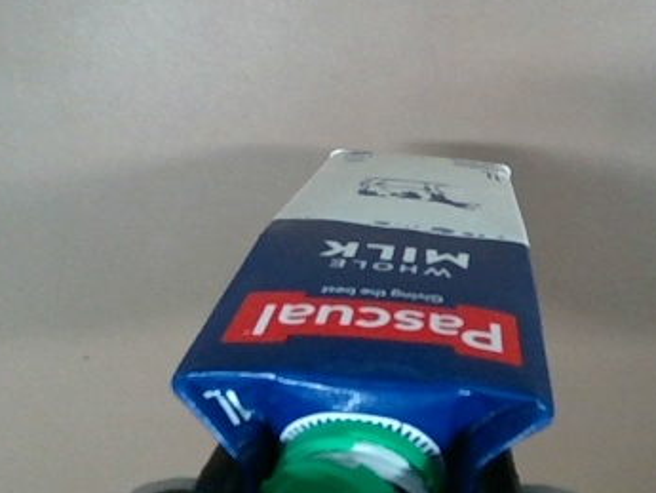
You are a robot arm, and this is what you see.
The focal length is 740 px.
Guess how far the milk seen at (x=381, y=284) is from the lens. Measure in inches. Maybe 7 in.
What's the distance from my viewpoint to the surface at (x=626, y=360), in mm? Depth: 409 mm.
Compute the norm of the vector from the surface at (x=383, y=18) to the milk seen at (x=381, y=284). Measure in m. Estimated: 0.25 m.
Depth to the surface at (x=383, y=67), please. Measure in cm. Roughly 38 cm from the viewpoint.
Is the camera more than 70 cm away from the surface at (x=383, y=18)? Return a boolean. false
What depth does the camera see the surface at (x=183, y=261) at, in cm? I'd say 43 cm.
